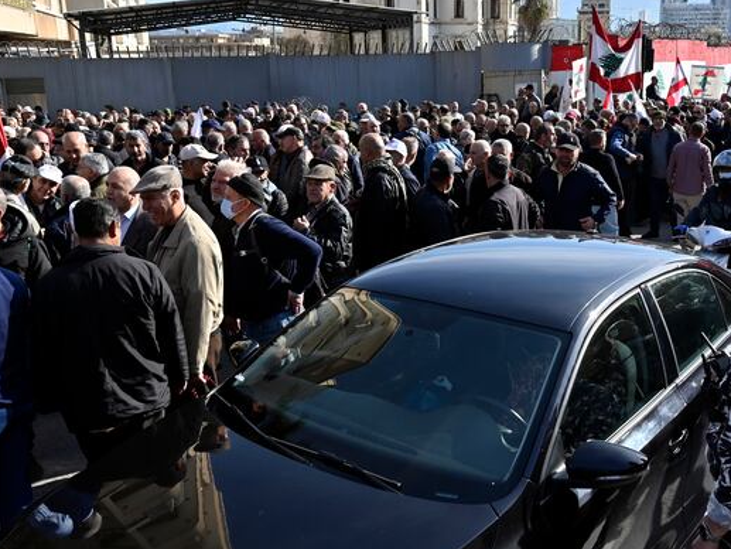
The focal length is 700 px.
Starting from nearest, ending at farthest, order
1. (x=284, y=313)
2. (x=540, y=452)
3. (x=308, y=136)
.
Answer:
(x=540, y=452) → (x=284, y=313) → (x=308, y=136)

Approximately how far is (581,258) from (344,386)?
4.33ft

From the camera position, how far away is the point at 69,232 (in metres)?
5.71

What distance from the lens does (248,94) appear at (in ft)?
86.6

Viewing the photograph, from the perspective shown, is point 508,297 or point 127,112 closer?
point 508,297

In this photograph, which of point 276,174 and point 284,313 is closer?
point 284,313

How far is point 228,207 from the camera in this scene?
5421 millimetres

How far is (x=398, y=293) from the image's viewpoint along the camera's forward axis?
10.5 feet

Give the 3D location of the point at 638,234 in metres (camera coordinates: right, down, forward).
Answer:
(4.29, -0.63, 10.70)

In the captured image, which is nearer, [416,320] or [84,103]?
[416,320]

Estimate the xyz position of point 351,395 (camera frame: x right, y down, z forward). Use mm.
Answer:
(-54, 496, 2932)

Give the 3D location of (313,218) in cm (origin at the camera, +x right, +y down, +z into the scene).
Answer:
(-42, -46, 582)

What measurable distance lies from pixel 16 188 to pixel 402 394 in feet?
14.1

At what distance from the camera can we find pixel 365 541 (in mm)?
2250

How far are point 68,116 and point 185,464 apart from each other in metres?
13.4

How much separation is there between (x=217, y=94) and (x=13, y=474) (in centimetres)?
2397

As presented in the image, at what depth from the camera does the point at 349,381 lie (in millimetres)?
3003

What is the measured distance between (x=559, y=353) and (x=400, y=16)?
25949mm

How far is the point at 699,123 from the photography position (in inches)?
364

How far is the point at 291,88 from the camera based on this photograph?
85.4 ft

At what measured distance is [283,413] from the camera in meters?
3.00

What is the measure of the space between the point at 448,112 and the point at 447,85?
11927 mm

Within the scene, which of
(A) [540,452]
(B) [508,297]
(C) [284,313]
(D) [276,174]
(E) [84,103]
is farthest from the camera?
(E) [84,103]
